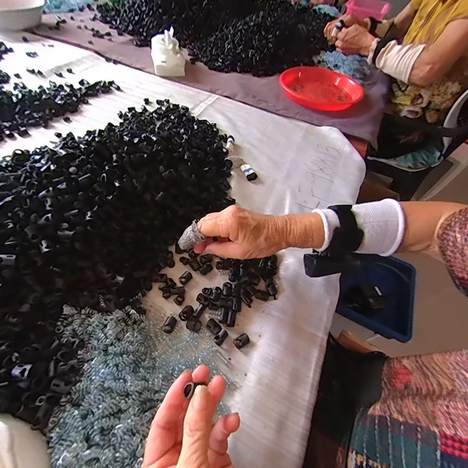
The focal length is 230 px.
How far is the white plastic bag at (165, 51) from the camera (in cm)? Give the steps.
Opposite edges: (170, 26), (181, 77)
True size ≈ 15.6 cm
Size in the image = √((181 − 170)² + (77 − 26)²) = 52 px
Distance from the camera = focal length × true size / size in the image = 230 × 15.6 / 52 = 69.0 cm
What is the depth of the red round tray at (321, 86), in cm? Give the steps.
Opposite edges: (280, 74), (359, 101)
True size ≈ 24.1 cm
Size in the image = √((359 − 280)² + (101 − 74)²) = 83 px
Distance from the camera = focal length × true size / size in the image = 230 × 24.1 / 83 = 66.8 cm
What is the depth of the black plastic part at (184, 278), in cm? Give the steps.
Opposite edges: (180, 283), (191, 273)
True size ≈ 2.3 cm
Size in the image = √((191 − 180)² + (283 − 273)²) = 15 px
Distance from the camera = focal length × true size / size in the image = 230 × 2.3 / 15 = 35.3 cm
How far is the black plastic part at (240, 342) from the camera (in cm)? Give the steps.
Opposite edges: (234, 345), (248, 337)
True size ≈ 2.2 cm
Size in the image = √((248 − 234)² + (345 − 337)²) = 16 px
Distance from the camera = focal length × true size / size in the image = 230 × 2.2 / 16 = 31.6 cm
